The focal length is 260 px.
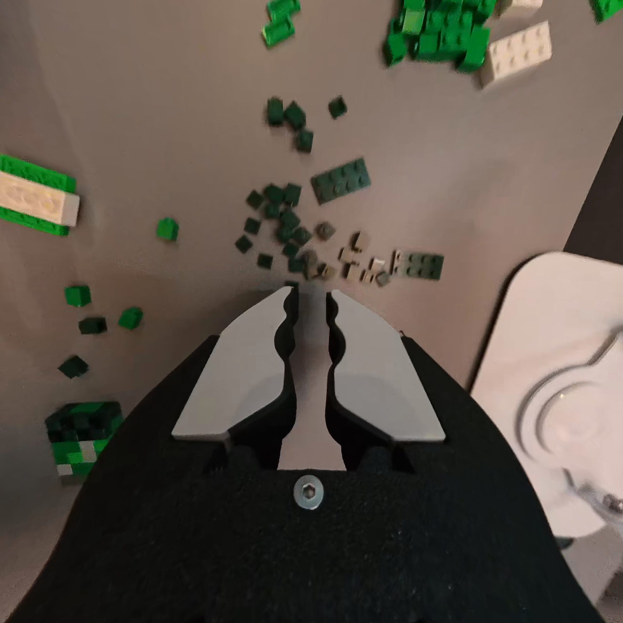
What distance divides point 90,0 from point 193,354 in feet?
0.605

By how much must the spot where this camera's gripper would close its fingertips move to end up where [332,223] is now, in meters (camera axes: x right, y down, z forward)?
(0.013, -0.044, 0.016)

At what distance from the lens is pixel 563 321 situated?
182mm

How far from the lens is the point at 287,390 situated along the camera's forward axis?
74 millimetres

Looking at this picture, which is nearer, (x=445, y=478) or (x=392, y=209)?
(x=445, y=478)

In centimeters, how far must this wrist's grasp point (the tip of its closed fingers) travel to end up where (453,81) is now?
14.4

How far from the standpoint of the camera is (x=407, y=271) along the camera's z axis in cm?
16.8

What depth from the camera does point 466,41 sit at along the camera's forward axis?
0.134 m

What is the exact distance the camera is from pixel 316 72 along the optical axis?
141mm

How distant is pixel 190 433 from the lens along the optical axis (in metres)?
0.063

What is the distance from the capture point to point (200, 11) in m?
0.132

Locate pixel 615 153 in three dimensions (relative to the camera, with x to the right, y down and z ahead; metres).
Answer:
(0.189, -0.098, 0.163)

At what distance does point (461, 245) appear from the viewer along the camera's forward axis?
16.9 cm

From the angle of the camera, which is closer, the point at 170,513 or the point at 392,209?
the point at 170,513

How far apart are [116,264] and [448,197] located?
0.672ft

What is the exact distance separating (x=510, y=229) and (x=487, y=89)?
0.081 metres

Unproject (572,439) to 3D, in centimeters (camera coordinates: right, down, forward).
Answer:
(19.6, 9.6, 19.6)

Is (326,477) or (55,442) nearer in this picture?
(326,477)

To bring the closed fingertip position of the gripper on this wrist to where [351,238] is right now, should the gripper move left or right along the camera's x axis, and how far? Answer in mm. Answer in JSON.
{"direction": "right", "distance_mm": 25}

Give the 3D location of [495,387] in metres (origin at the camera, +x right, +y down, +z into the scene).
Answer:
(0.133, 0.055, 0.189)

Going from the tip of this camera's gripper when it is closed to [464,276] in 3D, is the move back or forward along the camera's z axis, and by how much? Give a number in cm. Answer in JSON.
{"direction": "forward", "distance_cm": 3.0}

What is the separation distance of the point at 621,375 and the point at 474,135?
20.3 cm

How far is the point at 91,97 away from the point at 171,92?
0.041m

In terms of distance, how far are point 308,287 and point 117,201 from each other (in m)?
0.119

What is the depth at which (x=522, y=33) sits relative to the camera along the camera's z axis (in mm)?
135
